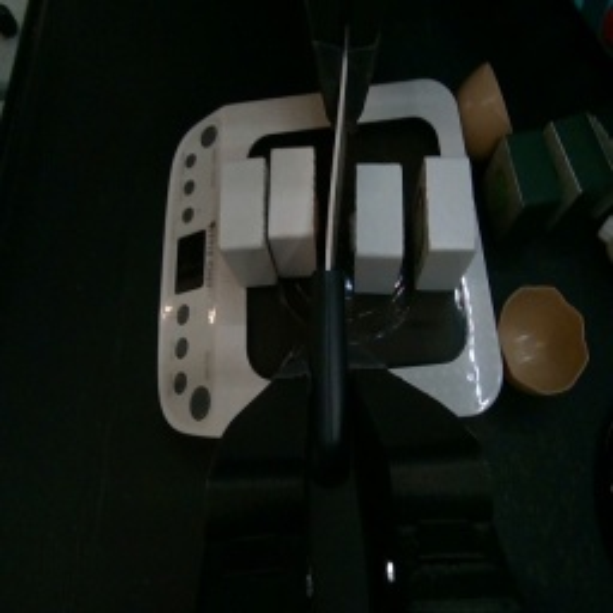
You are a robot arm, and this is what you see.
I'm trying to tell which is farther from the camera, pixel (132,317) or pixel (99,104). -> pixel (99,104)
Find the distance between pixel (118,231) and pixel (92,439). Round it. -> roughly 10 centimeters
How far away from the viewer does pixel (111,266) sit? Round it. -> roughly 24 centimeters
How far into the scene is pixel (92,439), counting from the camera? Round it. -> roughly 21 centimeters
Who's closer to the camera, pixel (61,460) or pixel (118,231)? -> pixel (61,460)
How far is pixel (111,266) located from pixel (123,300)? Round it. -> roughly 2 centimeters
In this picture, how far from the camera is pixel (123,300)? Round it. -> roughly 23 centimeters
What's the length of the vector from pixel (61,460) to pixel (132,317)? Round it. -> roughly 7 centimeters
